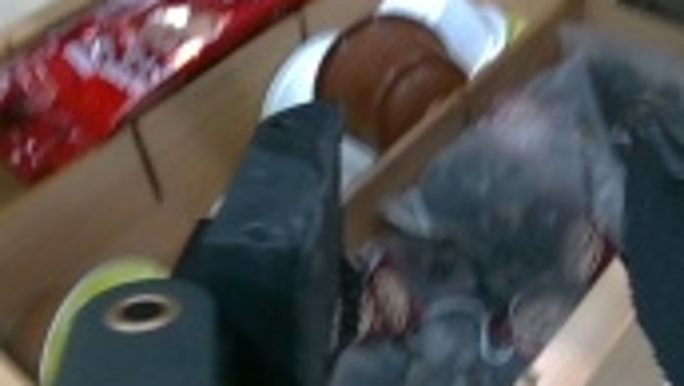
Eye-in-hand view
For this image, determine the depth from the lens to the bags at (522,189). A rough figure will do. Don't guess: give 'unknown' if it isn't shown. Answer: The depth of the bags at (522,189) is 9 inches.
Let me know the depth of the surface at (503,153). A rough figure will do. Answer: In this image, the depth of the surface at (503,153) is roughly 9 inches.
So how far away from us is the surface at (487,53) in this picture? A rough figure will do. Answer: Measured from the camera, the surface at (487,53) is 12 inches away.
